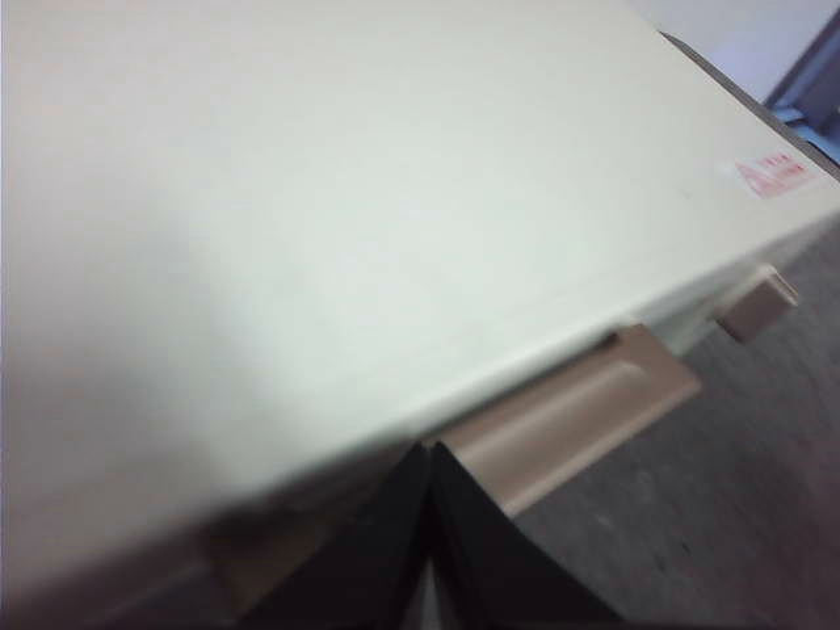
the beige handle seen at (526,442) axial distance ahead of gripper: 1.7 cm
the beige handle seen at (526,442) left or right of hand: right
